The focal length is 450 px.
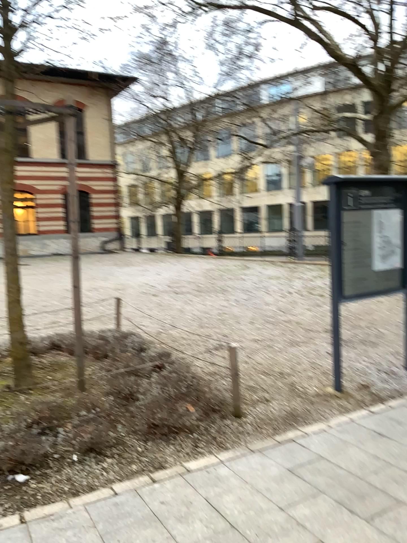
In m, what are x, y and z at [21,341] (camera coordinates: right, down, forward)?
(-1.65, 0.69, 4.08)

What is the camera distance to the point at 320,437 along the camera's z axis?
322cm

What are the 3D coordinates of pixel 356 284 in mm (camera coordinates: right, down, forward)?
(1438, 175, 4211)

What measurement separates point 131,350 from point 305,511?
271cm

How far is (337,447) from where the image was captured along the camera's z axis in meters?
3.06

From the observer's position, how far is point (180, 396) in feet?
12.5

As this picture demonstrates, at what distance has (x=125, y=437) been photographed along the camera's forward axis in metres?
3.17

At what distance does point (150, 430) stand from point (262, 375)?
5.37ft

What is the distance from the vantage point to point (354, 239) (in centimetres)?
419

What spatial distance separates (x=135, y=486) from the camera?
8.74 feet

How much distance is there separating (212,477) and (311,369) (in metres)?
2.29

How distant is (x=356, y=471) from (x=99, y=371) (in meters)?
2.37

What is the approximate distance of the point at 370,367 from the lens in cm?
469

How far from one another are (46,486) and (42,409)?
0.82 m

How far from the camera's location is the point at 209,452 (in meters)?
3.07

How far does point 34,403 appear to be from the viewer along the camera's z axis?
11.3 ft

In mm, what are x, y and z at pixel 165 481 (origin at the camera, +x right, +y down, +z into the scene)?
(-224, 1295, 2697)
